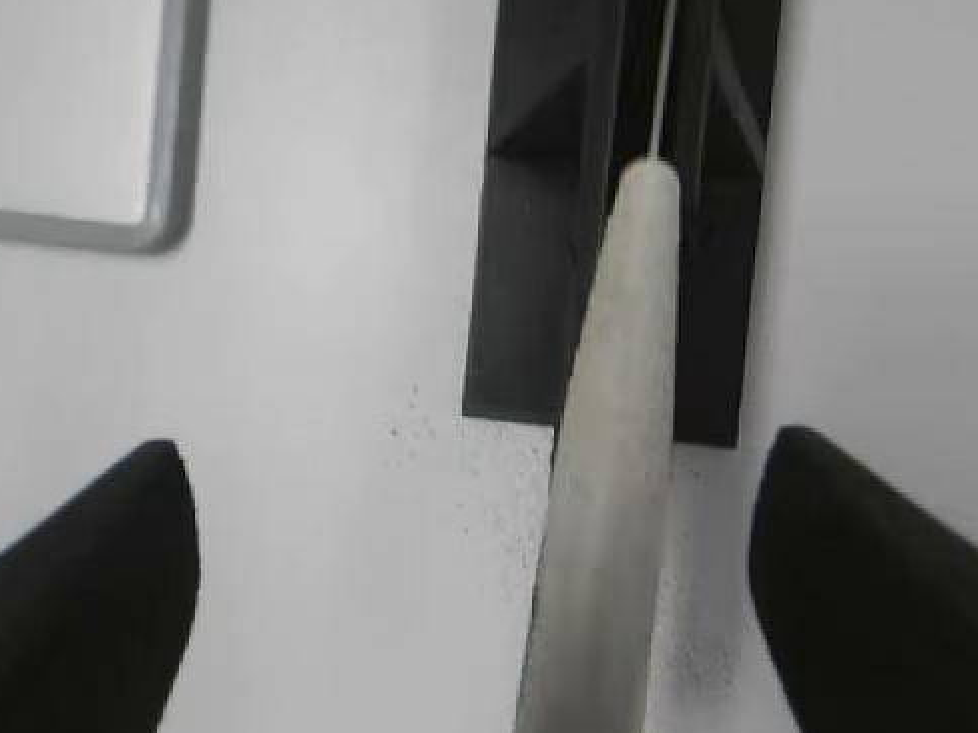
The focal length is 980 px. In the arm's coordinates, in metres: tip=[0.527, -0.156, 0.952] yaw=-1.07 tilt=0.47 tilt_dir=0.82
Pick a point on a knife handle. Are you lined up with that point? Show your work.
Knife handle: at (615, 466)
Where the gripper would land: (559, 401)
Offset right in the image ≈ 0.017 m
Offset up in the image ≈ 0.002 m
Image right, in the arm's axes = (cos(yaw), sin(yaw)) = (cos(-1.07), sin(-1.07)) = (0.480, -0.877)
Image up, in the arm's axes = (-sin(yaw), cos(yaw)) = (0.877, 0.480)
Move = offset right × image right + offset up × image up = 0.017 × (0.480, -0.877) + 0.002 × (0.877, 0.480) = (0.010, -0.014) m
Goal = tip + move = (0.527, -0.156) + (0.010, -0.014) = (0.537, -0.170) m
Length of the move = √(0.010² + (-0.014)²) = 0.017 m
Lined up (within 0.02 m)? 0.017 < 0.02, so yes
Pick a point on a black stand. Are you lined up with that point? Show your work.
Black stand: at (545, 163)
Where the gripper would land: (559, 401)
Offset right in the image ≈ -0.003 m
Offset up in the image ≈ 0.068 m
Image right, in the arm's axes = (cos(yaw), sin(yaw)) = (cos(-1.07), sin(-1.07)) = (0.480, -0.877)
Image up, in the arm's axes = (-sin(yaw), cos(yaw)) = (0.877, 0.480)
Move = offset right × image right + offset up × image up = -0.003 × (0.480, -0.877) + 0.068 × (0.877, 0.480) = (0.058, 0.035) m
Goal = tip + move = (0.527, -0.156) + (0.058, 0.035) = (0.585, -0.121) m
Length of the move = √(0.058² + 0.035²) = 0.068 m
Lined up (within 0.02 m)? 0.068 ≥ 0.02, so no
